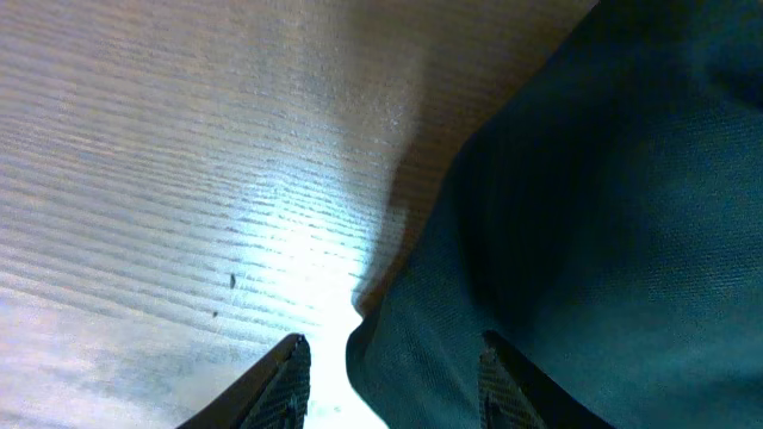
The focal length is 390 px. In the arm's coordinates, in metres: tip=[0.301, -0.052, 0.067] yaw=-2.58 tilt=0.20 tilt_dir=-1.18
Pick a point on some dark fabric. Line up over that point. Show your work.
Dark fabric: at (589, 250)
Going straight down, the gripper lands at: (376, 247)
Error right in the picture ≈ 0.053 m
Error up in the picture ≈ 0.023 m
Picture right, in the arm's axes = (cos(yaw), sin(yaw)) = (cos(-2.58), sin(-2.58)) = (-0.846, -0.533)
Picture up, in the arm's axes = (-sin(yaw), cos(yaw)) = (0.533, -0.846)
Move = error right · picture right + error up · picture up = 0.053 · (-0.846, -0.533) + 0.023 · (0.533, -0.846) = (-0.033, -0.048) m
Target = tip + move = (0.301, -0.052) + (-0.033, -0.048) = (0.268, -0.100) m
Distance to move = √((-0.033)² + (-0.048)²) = 0.058 m
Lined up already (within 0.02 m)? 0.058 ≥ 0.02, so no
